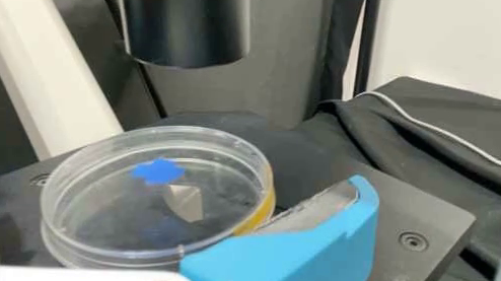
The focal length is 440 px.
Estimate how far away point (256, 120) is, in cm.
28.9
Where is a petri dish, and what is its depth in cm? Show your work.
Position in the image: (141, 199)
Edges: (41, 197), (274, 197)
Span in the image = 274 - 41 = 233 px
Actual span ≈ 9.2 cm
Depth = focal length · actual span / span in the image = 440 · 9.2 / 233 = 17.4 cm
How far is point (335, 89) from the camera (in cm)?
100.4
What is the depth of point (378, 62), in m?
0.97
